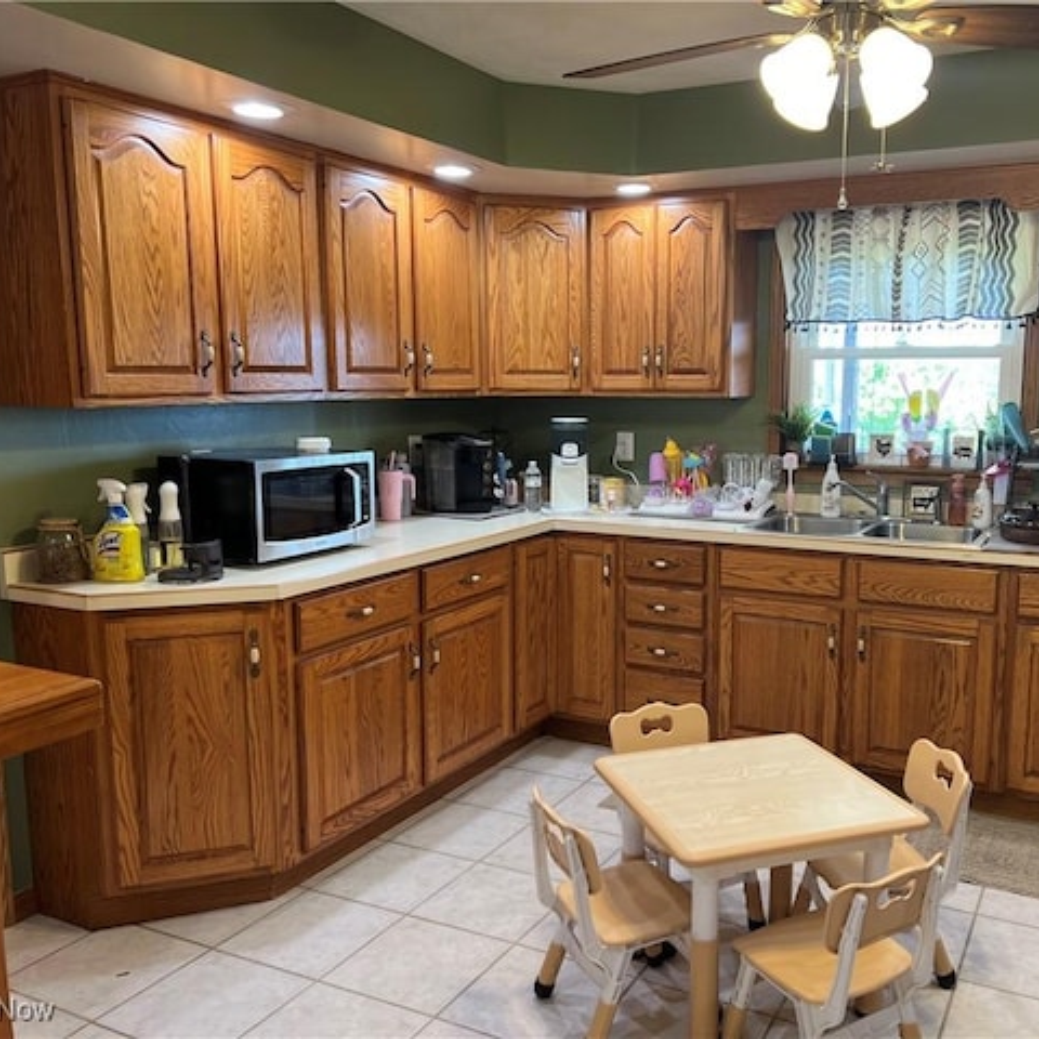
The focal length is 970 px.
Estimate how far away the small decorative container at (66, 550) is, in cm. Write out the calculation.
Endpoints: (62, 517), (62, 583)
Real span: about 17.5 cm
Apparent span = 583 - 517 = 66 px
Distance = focal length * real span / apparent span = 970 * 17.5 / 66 = 257.2 cm
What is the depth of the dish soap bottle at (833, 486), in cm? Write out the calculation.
Endpoints: (833, 455), (830, 517)
Real span: about 24.9 cm
Apparent span = sqrt((833 - 830)^2 + (517 - 455)^2) = 62 px
Distance = focal length * real span / apparent span = 970 * 24.9 / 62 = 389.6 cm
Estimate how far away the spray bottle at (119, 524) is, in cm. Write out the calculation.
Endpoints: (116, 479), (116, 583)
Real span: about 27.4 cm
Apparent span = 583 - 479 = 104 px
Distance = focal length * real span / apparent span = 970 * 27.4 / 104 = 255.6 cm
